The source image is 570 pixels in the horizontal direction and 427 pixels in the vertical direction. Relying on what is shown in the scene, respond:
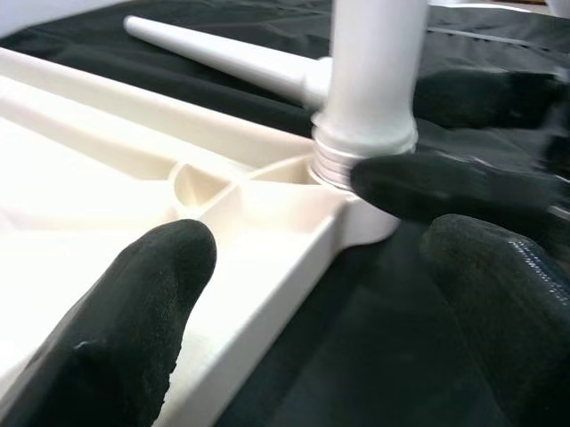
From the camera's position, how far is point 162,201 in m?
0.177

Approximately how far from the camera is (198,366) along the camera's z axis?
11.8cm

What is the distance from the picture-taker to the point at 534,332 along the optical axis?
0.062 meters

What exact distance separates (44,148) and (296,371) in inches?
8.47

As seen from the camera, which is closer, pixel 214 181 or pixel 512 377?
pixel 512 377

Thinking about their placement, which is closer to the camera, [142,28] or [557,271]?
[557,271]

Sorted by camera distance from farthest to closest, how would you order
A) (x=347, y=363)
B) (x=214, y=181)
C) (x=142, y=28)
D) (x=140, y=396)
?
(x=142, y=28), (x=214, y=181), (x=347, y=363), (x=140, y=396)

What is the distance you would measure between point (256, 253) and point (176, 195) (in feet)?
0.175

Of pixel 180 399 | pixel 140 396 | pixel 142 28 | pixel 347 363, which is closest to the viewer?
pixel 140 396

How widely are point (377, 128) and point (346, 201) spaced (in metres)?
0.036

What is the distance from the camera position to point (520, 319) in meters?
0.065

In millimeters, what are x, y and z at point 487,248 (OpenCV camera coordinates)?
(42, 8, 75)

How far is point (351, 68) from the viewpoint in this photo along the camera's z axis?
0.155m

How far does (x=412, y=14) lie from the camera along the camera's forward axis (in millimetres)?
140

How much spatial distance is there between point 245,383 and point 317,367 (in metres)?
0.028

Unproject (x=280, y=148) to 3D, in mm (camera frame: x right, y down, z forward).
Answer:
(-4, -36, 205)

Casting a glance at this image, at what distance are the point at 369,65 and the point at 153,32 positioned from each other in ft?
1.115

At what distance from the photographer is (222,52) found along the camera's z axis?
33.6 cm

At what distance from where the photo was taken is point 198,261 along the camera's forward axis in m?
0.088

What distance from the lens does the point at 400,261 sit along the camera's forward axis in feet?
0.574

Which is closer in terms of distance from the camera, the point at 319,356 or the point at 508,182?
the point at 508,182

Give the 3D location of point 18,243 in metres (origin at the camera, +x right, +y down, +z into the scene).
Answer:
(-0.125, 0.015, 0.166)

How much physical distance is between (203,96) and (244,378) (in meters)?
0.232
